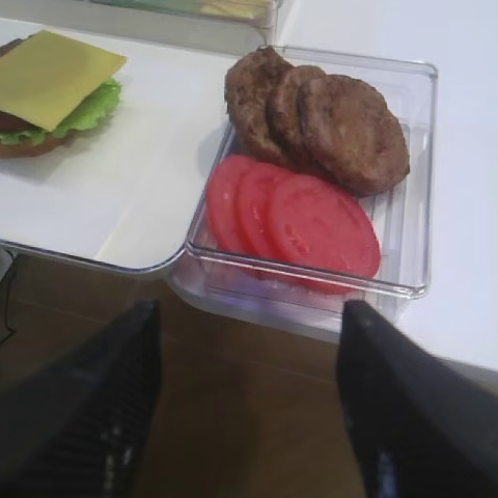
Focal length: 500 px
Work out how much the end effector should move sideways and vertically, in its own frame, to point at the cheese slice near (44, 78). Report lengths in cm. left: 14.7 cm, then up: 3.7 cm
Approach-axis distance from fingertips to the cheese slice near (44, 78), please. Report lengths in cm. roughly 27.5 cm
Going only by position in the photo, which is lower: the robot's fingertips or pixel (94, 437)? pixel (94, 437)
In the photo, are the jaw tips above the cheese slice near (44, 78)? no
